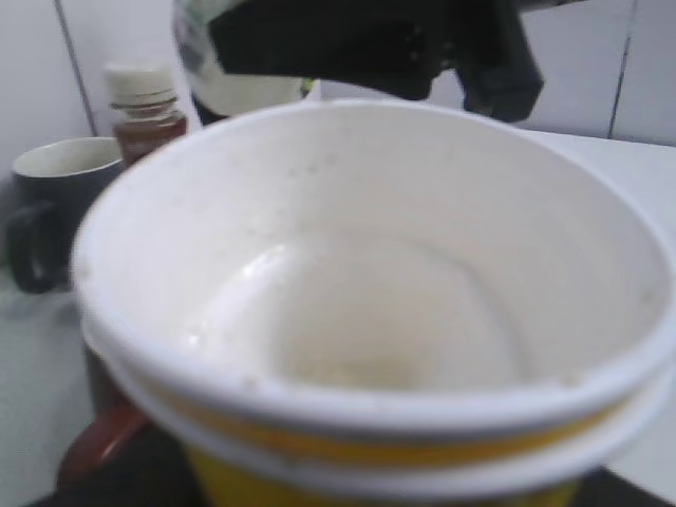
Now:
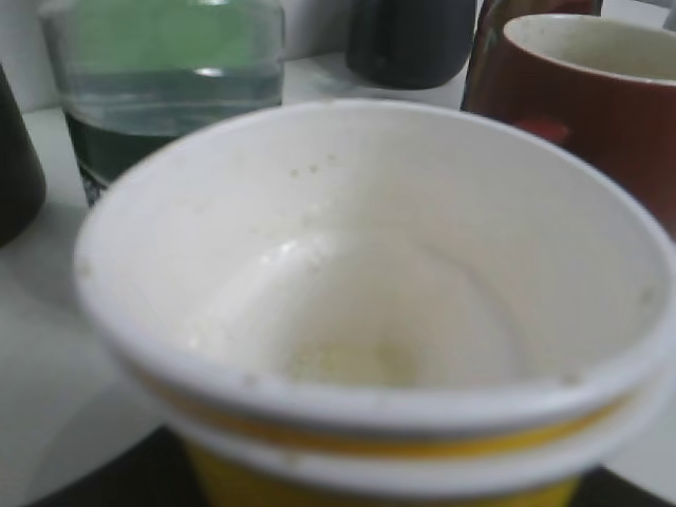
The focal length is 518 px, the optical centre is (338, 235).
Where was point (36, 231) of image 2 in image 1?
out of view
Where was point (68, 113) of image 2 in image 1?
out of view
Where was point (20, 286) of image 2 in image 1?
out of view
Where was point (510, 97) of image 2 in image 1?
[95, 382]
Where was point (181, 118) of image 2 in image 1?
out of view
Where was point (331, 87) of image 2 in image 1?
[16, 308]
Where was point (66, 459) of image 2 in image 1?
out of view
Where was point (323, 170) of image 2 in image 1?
moved
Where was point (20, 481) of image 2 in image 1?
out of view
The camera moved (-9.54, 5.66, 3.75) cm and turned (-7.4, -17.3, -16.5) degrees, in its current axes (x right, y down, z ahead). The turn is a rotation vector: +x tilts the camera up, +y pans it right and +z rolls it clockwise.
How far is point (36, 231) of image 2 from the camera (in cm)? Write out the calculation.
Match in image 1: out of view, so can't triangulate
Estimated depth ≈ 21.2 cm
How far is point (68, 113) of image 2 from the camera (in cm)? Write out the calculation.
Match in image 1: out of view, so can't triangulate
Estimated depth ≈ 13.0 cm
